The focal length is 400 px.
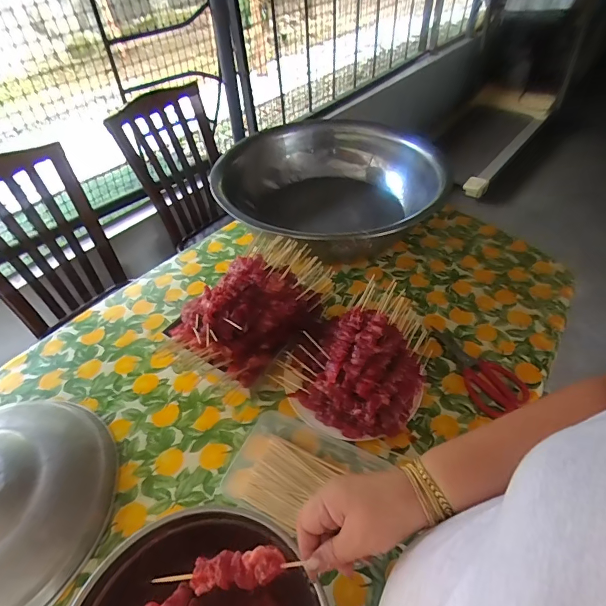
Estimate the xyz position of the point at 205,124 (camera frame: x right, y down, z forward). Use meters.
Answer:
(-0.395, -0.723, 1.615)

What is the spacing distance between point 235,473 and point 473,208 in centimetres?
239.2

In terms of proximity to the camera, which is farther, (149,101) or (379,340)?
(149,101)

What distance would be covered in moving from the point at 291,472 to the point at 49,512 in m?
0.353

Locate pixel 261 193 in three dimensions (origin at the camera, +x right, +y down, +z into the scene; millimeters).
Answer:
(-125, -329, 1204)

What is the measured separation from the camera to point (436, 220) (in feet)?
3.744

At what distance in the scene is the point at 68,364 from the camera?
2.712ft

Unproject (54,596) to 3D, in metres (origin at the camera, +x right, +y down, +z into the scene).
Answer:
(-0.337, 0.397, 0.541)

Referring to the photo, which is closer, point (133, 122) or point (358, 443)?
point (358, 443)

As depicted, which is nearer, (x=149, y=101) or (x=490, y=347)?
(x=490, y=347)

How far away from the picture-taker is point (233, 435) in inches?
27.87

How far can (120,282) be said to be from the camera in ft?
4.838

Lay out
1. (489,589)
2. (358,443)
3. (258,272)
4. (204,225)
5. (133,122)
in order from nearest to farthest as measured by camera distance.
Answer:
(489,589) < (358,443) < (258,272) < (133,122) < (204,225)

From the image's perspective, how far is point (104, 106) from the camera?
140.2cm

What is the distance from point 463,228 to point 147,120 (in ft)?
3.721

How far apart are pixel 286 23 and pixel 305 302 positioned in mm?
2087

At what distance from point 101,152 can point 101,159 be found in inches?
1.11

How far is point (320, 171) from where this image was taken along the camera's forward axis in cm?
127.0

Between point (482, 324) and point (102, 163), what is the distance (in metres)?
1.435

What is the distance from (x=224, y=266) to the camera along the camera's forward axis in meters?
1.010

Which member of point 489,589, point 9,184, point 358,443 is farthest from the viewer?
point 9,184

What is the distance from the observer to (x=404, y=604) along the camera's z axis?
0.975ft

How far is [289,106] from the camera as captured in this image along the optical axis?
2.181m
